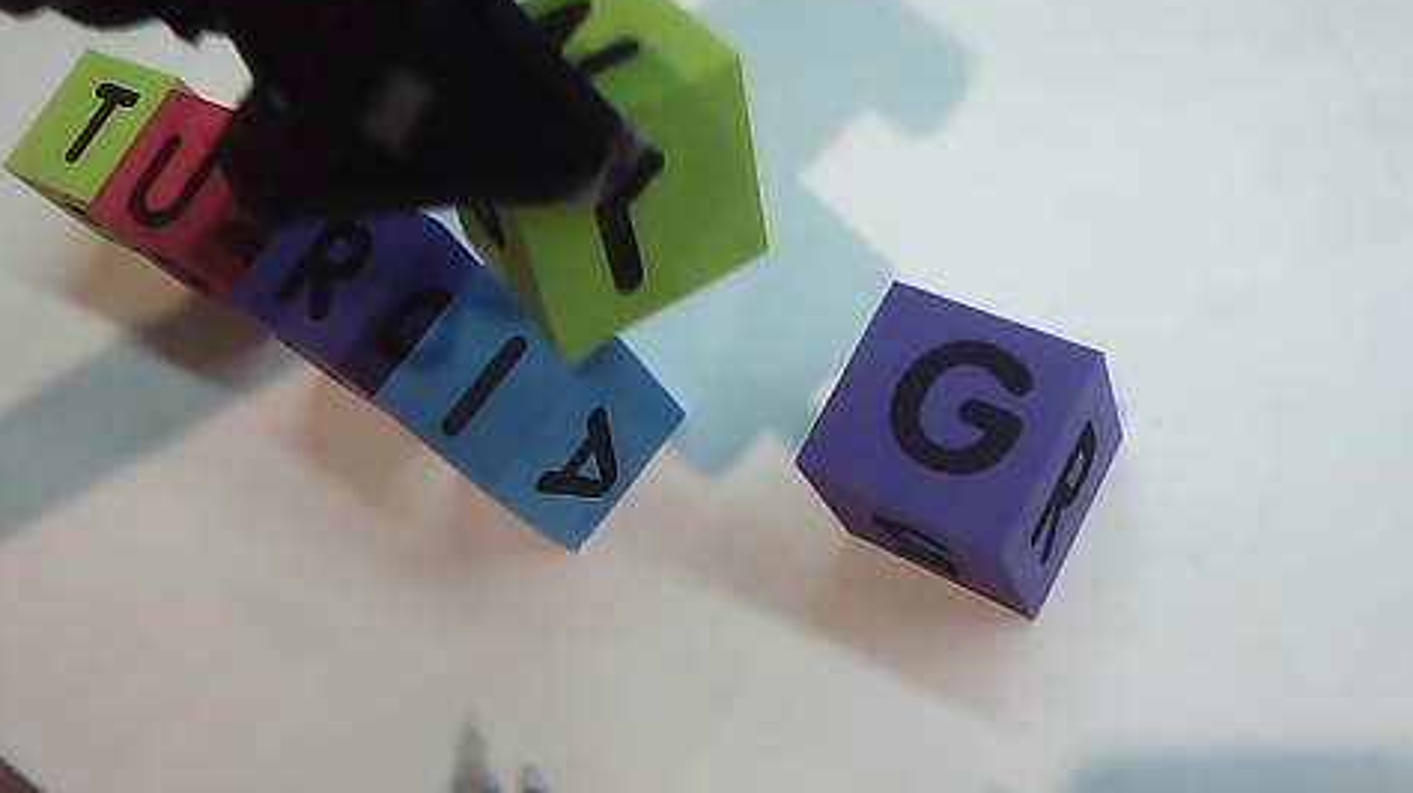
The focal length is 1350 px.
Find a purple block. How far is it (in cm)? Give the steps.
Pixel: (967, 433)
Edge pixels: (841, 378), (1091, 497)
Apparent size = sqrt((1091 - 841)^2 + (497 - 378)^2) = 277 px
True size: about 6.4 cm
Depth = focal length * true size / apparent size = 1350 * 6.4 / 277 = 31.2 cm
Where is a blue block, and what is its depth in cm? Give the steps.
Pixel: (544, 433)
Edge pixels: (436, 323), (632, 479)
Apparent size = sqrt((632 - 436)^2 + (479 - 323)^2) = 251 px
True size: about 6.9 cm
Depth = focal length * true size / apparent size = 1350 * 6.9 / 251 = 37.1 cm
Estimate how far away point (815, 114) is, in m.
0.411
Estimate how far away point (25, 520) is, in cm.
45.4
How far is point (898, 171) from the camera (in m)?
0.390
